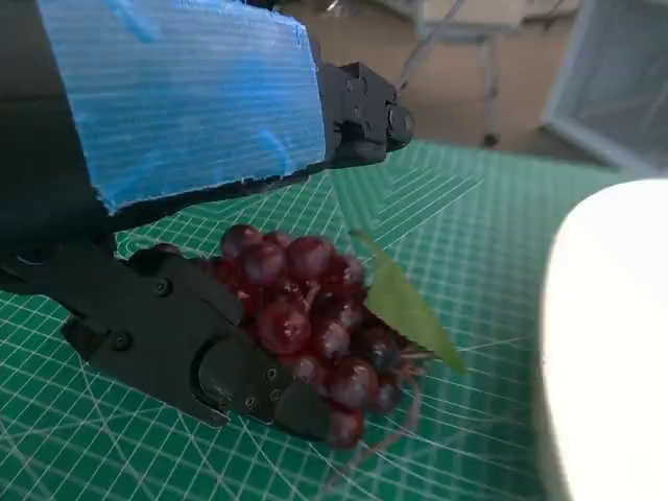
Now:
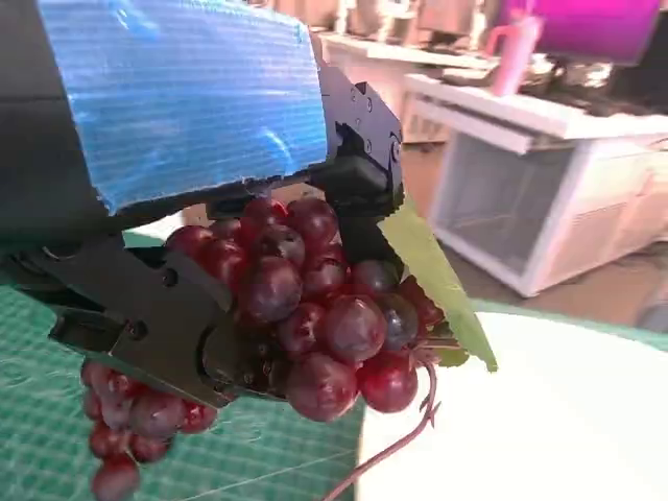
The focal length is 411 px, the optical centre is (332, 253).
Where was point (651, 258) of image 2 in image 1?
out of view
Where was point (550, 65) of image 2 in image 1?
out of view
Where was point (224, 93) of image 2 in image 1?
moved
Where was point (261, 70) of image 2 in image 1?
moved
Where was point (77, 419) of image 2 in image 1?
hidden
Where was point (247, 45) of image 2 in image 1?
moved
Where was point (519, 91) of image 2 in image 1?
out of view
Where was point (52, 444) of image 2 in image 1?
hidden
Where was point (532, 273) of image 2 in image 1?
out of view
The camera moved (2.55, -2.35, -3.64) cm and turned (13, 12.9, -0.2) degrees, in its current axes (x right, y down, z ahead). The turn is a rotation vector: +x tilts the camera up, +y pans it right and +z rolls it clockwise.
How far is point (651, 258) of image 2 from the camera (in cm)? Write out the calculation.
Same point in image 1: out of view, so can't triangulate
Estimated depth ≈ 234.7 cm
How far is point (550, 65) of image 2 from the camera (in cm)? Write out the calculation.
Same point in image 1: out of view, so can't triangulate
Estimated depth ≈ 174.7 cm
